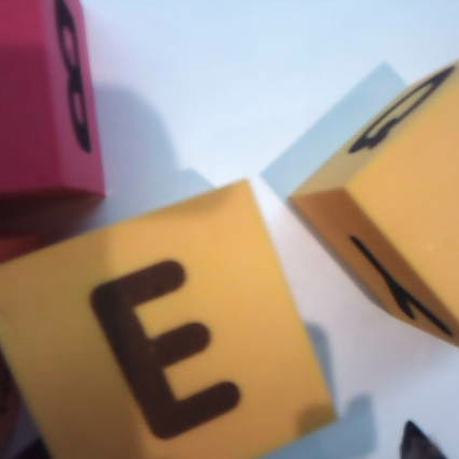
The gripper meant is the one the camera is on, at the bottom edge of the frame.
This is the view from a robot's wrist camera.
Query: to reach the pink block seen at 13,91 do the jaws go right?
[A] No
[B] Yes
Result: [A]
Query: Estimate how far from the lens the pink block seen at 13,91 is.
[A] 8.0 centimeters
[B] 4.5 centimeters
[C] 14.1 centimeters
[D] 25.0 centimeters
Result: [A]
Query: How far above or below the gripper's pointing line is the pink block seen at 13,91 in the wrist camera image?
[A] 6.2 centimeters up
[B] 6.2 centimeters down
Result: [A]
